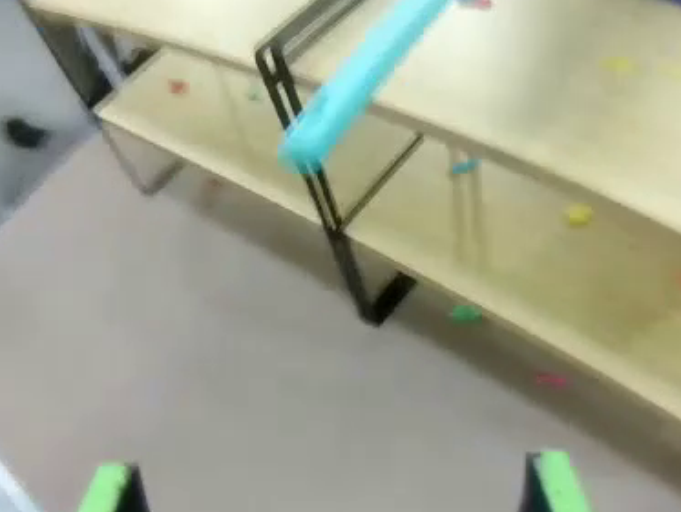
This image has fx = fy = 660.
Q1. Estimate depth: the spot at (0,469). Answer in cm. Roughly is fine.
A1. 87

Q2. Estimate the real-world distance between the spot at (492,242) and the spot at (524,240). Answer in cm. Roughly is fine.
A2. 3

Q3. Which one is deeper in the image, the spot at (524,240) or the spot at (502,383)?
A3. spot at (502,383)

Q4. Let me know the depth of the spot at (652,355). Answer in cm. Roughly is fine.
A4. 44

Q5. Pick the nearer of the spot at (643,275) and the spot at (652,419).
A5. spot at (643,275)

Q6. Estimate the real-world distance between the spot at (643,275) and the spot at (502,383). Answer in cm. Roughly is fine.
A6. 20

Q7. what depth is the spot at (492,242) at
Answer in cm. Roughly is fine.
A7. 53

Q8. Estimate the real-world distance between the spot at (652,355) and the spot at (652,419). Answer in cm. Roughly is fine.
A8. 17

